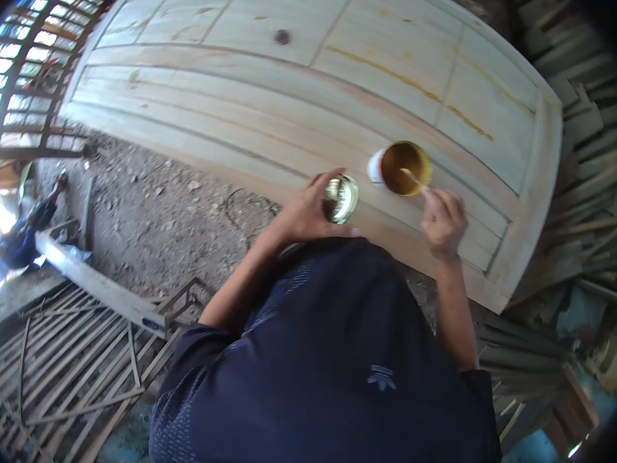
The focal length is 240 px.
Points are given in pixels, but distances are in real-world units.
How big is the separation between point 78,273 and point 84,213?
727 mm

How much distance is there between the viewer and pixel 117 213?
1.507 m

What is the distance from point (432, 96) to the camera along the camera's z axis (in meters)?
0.456

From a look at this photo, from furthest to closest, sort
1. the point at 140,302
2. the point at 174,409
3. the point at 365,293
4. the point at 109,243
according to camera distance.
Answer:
the point at 109,243 > the point at 140,302 > the point at 365,293 > the point at 174,409

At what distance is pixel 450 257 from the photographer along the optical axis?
388mm

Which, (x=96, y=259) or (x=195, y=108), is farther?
(x=96, y=259)

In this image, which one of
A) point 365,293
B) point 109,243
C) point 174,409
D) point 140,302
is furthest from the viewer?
point 109,243

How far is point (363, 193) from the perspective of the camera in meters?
0.522

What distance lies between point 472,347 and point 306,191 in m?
0.433

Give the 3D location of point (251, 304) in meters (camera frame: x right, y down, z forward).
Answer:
(-0.093, 0.121, 0.370)

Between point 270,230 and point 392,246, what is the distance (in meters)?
0.305

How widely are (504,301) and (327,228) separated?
0.660 metres

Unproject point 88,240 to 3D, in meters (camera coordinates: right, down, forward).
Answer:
(-2.176, 0.064, 1.585)

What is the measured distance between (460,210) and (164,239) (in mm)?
1739

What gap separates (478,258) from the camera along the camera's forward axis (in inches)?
20.85

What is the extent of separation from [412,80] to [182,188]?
143.2cm

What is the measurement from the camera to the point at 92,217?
1.526 metres

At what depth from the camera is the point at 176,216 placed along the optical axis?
145.0cm

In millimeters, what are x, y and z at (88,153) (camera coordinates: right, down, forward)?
(-1887, -701, 1293)

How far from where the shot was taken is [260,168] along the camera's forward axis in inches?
20.81

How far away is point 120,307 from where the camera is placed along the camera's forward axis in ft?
3.498

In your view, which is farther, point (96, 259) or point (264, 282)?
point (96, 259)
